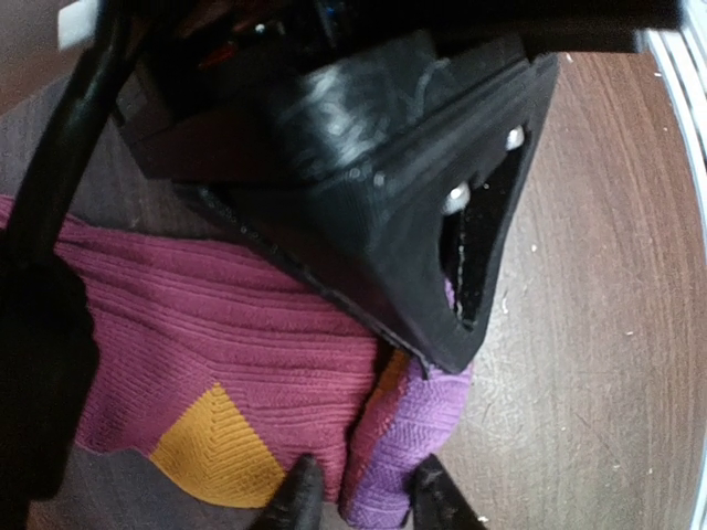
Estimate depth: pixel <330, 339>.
4.1 in
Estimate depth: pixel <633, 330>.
5.1 in
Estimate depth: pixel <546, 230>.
4.8 in
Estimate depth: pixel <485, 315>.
3.7 in
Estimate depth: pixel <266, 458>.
4.0 in
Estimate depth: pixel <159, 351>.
3.8 in
